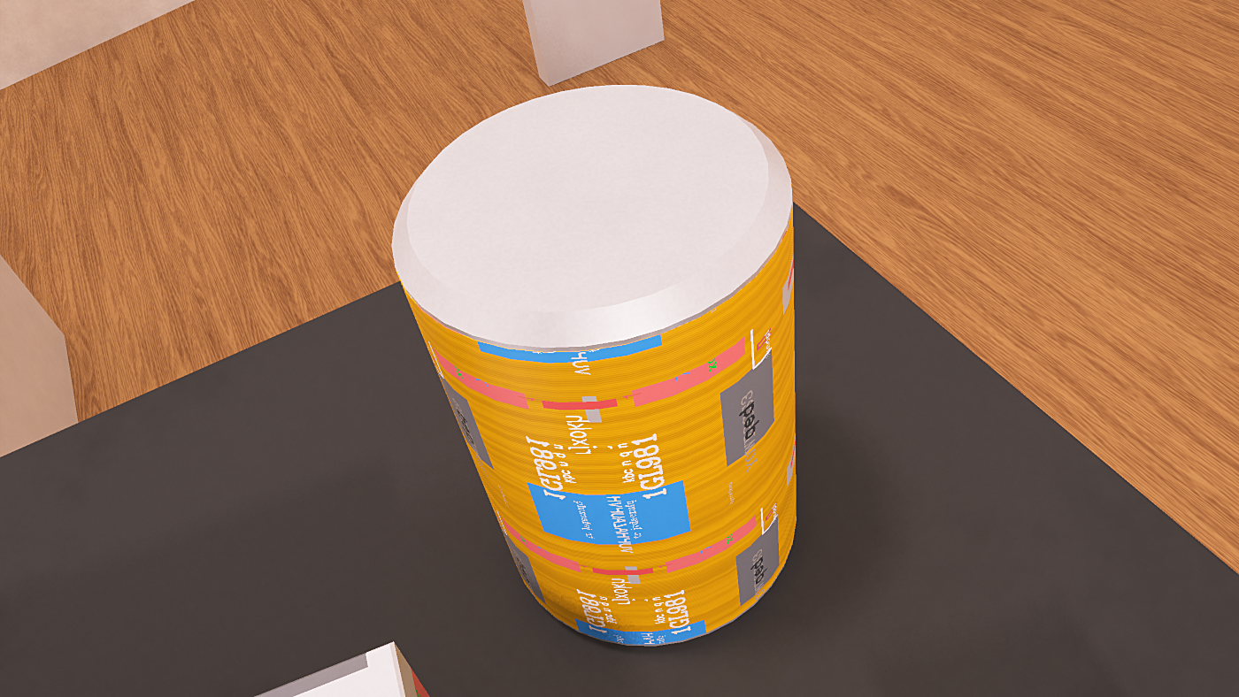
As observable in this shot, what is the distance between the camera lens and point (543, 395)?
16.2 centimetres

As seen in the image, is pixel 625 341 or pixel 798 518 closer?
pixel 625 341

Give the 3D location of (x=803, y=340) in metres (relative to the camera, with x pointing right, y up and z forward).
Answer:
(0.055, 0.003, 0.291)

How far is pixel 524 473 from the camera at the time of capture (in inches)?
7.25

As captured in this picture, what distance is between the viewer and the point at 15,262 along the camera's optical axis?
2013mm

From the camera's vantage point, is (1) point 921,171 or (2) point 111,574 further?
(1) point 921,171

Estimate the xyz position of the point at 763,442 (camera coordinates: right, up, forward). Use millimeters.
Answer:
(28, -19, 191)

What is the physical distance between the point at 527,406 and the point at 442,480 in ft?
0.379

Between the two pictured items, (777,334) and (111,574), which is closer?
(777,334)

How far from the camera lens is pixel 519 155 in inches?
7.25

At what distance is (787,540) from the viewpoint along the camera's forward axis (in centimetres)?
23.1

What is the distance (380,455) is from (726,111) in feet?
0.504

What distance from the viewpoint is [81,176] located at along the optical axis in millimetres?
2213

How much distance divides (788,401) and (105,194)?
2305 millimetres

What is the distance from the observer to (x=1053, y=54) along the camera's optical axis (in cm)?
201.3

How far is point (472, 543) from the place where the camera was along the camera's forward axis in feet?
0.843
